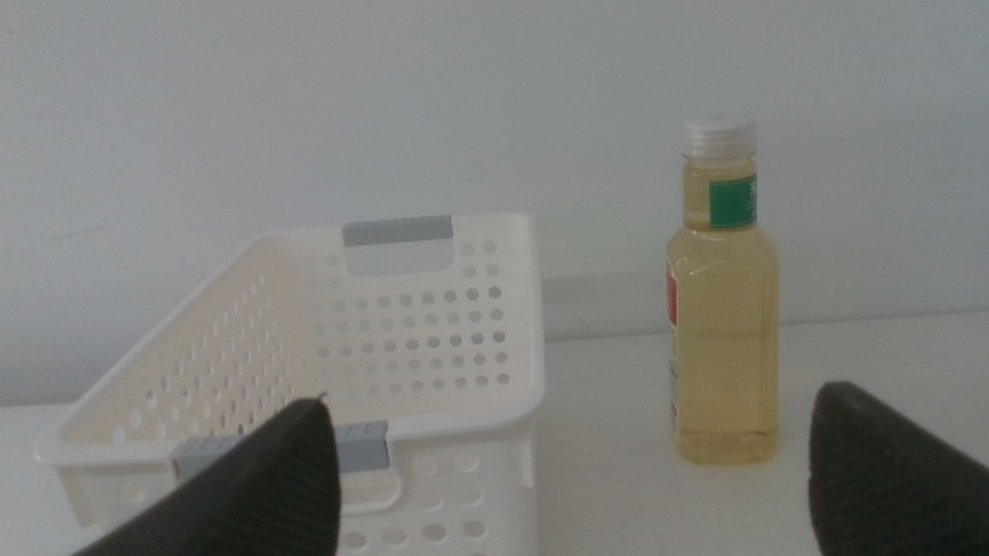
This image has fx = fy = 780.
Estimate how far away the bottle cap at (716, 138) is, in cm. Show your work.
Physical size ≈ 3.3 cm
Edges: (689, 138), (754, 138)
Size in the image = 754 - 689 = 65 px
Distance from the camera = focal length · physical size / size in the image = 780 · 3.3 / 65 = 39.6 cm
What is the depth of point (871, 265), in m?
0.635
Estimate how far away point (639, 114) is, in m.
0.589
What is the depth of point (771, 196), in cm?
61.4
